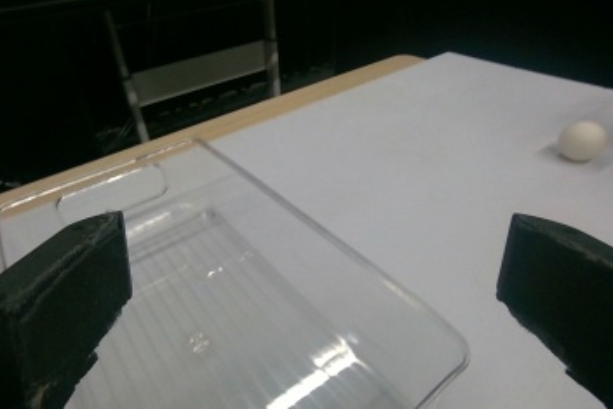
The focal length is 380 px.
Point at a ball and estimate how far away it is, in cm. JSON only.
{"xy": [582, 141], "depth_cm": 37.6}
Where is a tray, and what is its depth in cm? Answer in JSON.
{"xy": [216, 279], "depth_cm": 29.9}
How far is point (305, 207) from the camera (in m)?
0.367
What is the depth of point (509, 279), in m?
0.075
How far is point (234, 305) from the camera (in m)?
0.277
